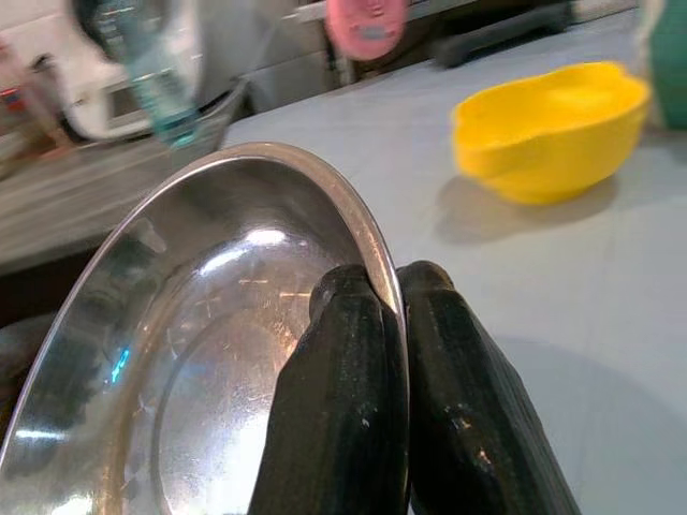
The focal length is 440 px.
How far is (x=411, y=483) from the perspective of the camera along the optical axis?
0.07 metres

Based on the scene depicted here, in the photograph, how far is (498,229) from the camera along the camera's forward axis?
25.8 centimetres

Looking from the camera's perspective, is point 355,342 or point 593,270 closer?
point 355,342

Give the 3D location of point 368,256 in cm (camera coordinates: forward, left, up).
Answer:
(8.8, -0.4, -0.1)

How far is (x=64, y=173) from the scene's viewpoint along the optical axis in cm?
75.5

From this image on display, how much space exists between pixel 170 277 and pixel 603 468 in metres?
0.17

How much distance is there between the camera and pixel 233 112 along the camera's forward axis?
2.651 ft

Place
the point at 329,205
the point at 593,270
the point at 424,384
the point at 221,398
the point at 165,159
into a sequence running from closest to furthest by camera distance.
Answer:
the point at 424,384 < the point at 329,205 < the point at 221,398 < the point at 593,270 < the point at 165,159

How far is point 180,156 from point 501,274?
523 millimetres

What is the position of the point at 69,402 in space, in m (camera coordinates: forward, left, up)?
(0.168, 0.107, -0.058)

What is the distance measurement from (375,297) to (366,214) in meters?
0.02

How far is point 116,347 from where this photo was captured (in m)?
0.18

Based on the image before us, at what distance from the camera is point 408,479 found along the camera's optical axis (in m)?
0.07

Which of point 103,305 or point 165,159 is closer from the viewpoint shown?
point 103,305

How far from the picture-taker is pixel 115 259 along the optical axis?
174 mm

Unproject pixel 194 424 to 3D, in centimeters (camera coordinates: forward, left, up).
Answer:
(15.4, 5.4, -6.1)

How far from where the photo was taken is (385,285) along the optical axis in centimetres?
8.1

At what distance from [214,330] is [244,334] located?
0.02m

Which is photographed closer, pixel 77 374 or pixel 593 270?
pixel 77 374

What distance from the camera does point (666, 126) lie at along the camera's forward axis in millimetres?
301

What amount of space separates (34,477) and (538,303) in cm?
21.2

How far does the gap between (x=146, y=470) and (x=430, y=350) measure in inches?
5.53

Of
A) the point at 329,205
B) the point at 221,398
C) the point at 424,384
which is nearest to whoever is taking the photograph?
the point at 424,384
